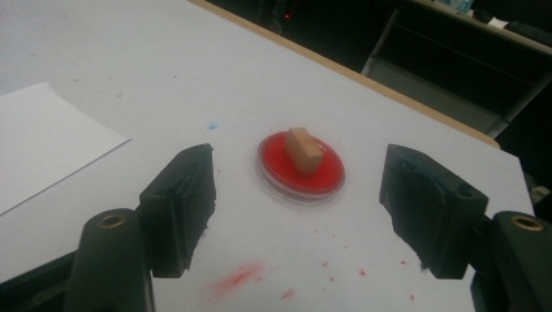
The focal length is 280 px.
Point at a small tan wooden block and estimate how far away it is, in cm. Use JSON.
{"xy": [303, 151], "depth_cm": 22.6}
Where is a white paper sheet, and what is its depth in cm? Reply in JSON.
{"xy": [54, 139], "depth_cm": 21.1}
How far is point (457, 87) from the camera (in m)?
1.432
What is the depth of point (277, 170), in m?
0.229
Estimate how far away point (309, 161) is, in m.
0.223
